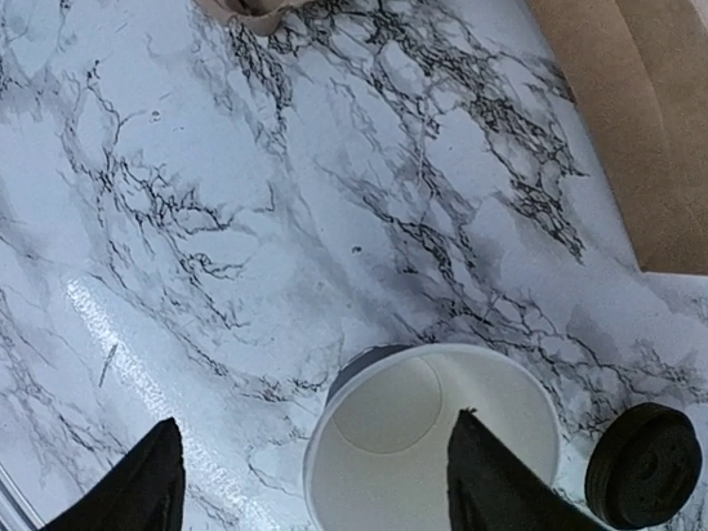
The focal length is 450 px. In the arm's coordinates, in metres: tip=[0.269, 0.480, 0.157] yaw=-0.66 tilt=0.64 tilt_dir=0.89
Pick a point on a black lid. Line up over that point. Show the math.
Black lid: at (645, 465)
Spot straight below the gripper: (310, 362)
Offset right in the image ≈ 0.209 m
Offset up in the image ≈ -0.087 m
Image right, in the arm's axes = (cos(yaw), sin(yaw)) = (cos(-0.66), sin(-0.66)) = (0.790, -0.613)
Image up, in the arm's axes = (-sin(yaw), cos(yaw)) = (0.613, 0.790)
Move = offset right · image right + offset up · image up = 0.209 · (0.790, -0.613) + (-0.087) · (0.613, 0.790) = (0.112, -0.197) m
New position = tip + move = (0.269, 0.480) + (0.112, -0.197) = (0.381, 0.283) m
Distance to move = √(0.112² + (-0.197)²) = 0.227 m
Lined up to begin with (within 0.02 m)? 0.227 ≥ 0.02, so no
